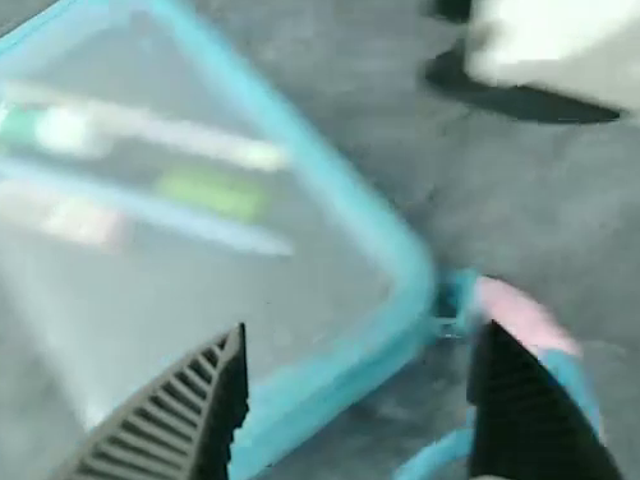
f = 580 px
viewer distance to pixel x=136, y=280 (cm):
21.8
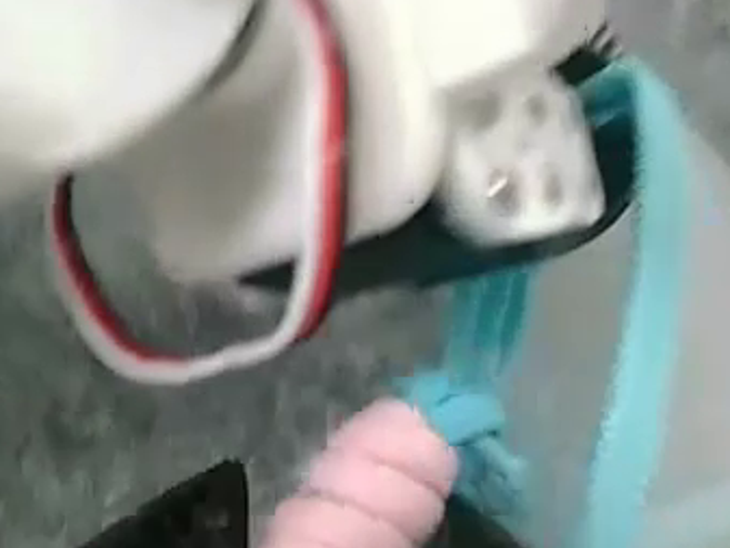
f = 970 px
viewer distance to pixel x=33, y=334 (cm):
23.1
